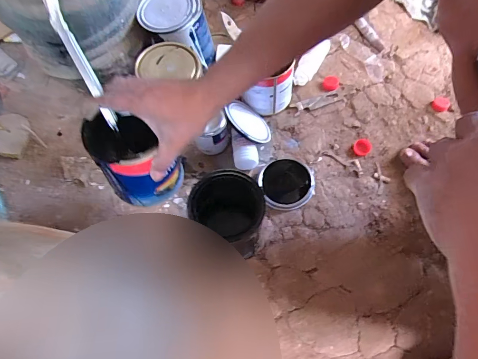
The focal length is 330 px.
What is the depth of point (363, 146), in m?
0.64
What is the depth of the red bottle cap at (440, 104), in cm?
67.1
